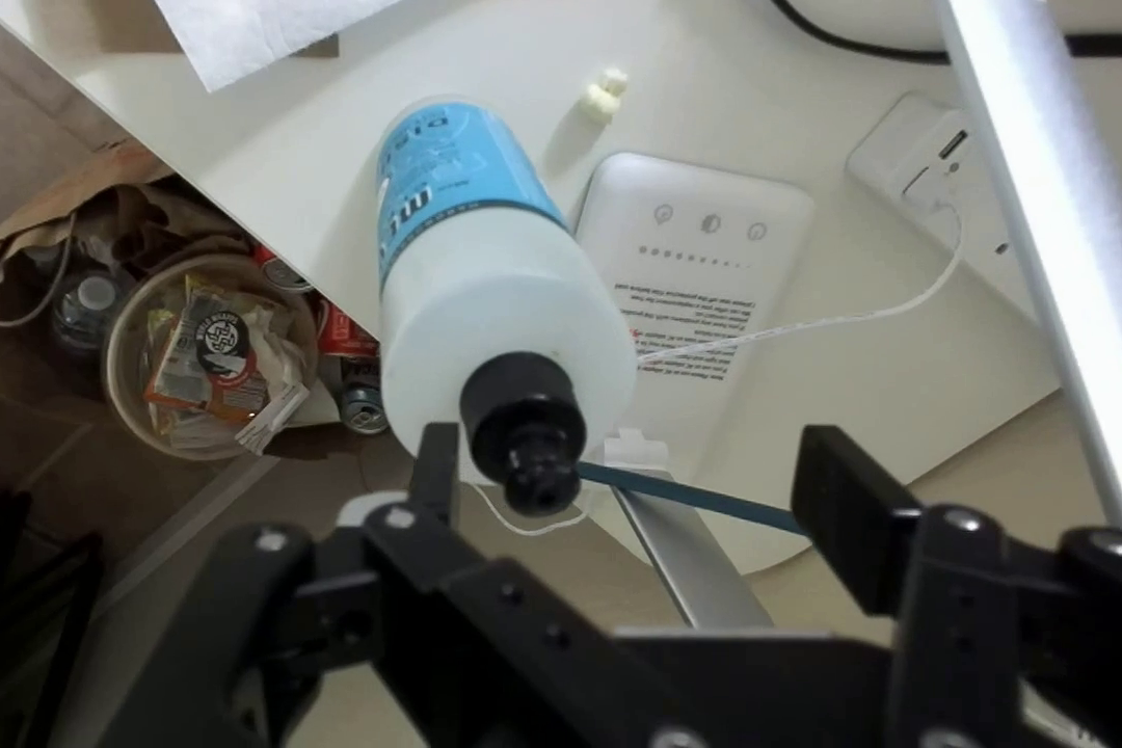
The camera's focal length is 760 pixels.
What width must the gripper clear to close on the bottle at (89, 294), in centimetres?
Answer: 5 cm
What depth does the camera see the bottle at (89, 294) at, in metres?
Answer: 0.67 m
